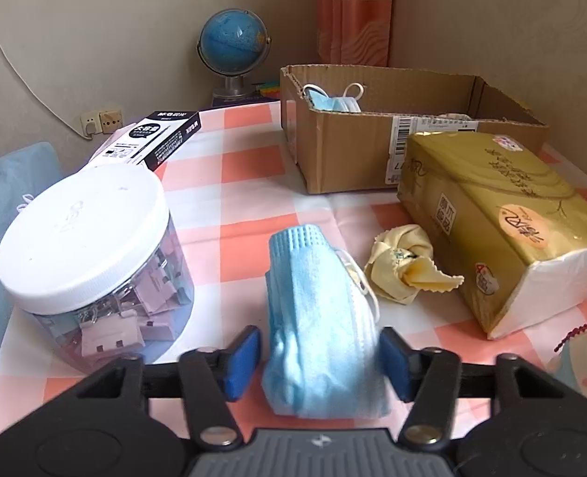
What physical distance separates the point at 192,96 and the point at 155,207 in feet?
3.75

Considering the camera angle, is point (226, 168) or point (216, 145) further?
point (216, 145)

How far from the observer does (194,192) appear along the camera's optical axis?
0.922 ft

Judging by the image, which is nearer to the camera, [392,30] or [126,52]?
[392,30]

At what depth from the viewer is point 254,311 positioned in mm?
188

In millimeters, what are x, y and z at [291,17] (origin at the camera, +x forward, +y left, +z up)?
(1018, 21, 759)

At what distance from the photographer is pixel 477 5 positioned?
43.0 centimetres

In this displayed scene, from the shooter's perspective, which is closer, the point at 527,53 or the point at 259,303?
the point at 259,303

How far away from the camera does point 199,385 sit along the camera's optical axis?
0.08 meters

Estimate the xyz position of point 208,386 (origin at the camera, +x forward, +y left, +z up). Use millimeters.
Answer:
(80, 22, -37)

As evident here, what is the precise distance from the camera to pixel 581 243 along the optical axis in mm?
131

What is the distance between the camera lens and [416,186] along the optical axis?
0.22m

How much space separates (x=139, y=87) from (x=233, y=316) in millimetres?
1175

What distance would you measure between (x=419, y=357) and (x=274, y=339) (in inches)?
2.18

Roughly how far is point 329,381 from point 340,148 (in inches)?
6.50

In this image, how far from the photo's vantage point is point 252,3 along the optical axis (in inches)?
37.91

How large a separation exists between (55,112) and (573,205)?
145.4 cm

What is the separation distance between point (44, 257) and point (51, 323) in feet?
0.10

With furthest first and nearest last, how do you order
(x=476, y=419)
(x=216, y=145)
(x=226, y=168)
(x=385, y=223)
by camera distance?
1. (x=216, y=145)
2. (x=226, y=168)
3. (x=385, y=223)
4. (x=476, y=419)

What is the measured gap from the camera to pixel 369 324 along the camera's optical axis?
5.20 inches

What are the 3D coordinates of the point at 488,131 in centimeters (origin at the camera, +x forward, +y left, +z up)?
(23.4, -15.2, 8.7)

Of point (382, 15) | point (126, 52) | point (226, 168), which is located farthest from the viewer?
point (126, 52)

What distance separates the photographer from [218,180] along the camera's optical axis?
29.3 cm
